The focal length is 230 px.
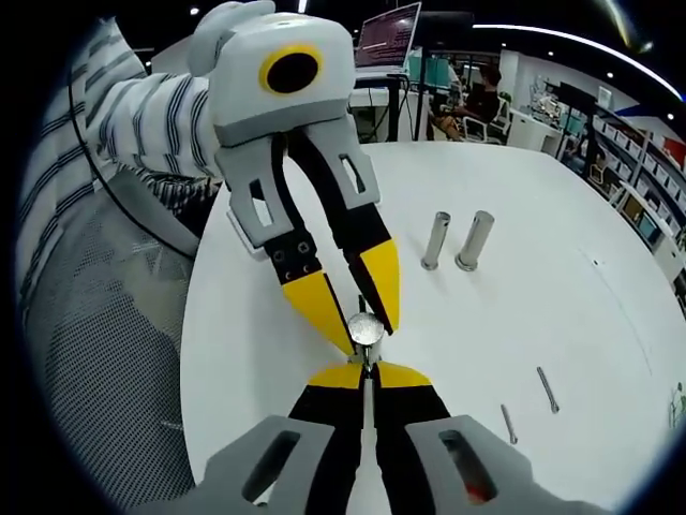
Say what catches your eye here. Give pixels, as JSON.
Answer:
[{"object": "thin cotter pin", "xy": [367, 359]}]

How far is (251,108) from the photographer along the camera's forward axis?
7.7cm

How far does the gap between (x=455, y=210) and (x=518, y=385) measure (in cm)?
24.2

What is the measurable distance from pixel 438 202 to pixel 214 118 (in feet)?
0.993

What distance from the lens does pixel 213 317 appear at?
0.620 feet

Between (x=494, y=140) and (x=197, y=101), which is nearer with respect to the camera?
(x=197, y=101)

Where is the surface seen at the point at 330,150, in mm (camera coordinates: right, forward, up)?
(-15, 115, 62)

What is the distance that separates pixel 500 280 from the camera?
214 millimetres

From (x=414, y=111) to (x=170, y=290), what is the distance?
2.049 metres

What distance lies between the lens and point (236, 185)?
0.321 ft

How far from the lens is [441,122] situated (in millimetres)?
1827

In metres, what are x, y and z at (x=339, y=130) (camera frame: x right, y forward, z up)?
(-0.011, 0.117, 0.077)

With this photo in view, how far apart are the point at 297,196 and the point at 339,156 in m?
0.229

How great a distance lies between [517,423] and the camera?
0.375 ft

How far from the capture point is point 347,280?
22.0cm

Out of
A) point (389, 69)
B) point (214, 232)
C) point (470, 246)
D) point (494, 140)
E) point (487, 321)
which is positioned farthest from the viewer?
point (494, 140)

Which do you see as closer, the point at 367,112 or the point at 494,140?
the point at 367,112

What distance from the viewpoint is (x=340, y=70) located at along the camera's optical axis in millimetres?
78
